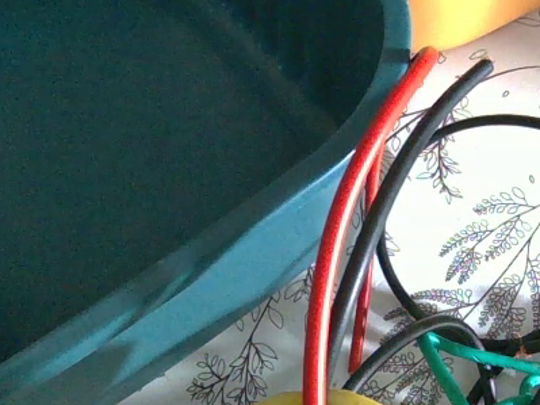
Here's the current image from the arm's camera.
* **camera depth of the surface at (524,91):** 17.5 centimeters
* **camera depth of the surface at (161,214):** 17.3 centimeters
* **camera depth of the surface at (509,100):** 17.4 centimeters
* **camera depth of the surface at (303,279):** 15.5 centimeters
* **camera depth of the surface at (136,12):** 22.1 centimeters
* **camera depth of the surface at (473,241):** 15.2 centimeters
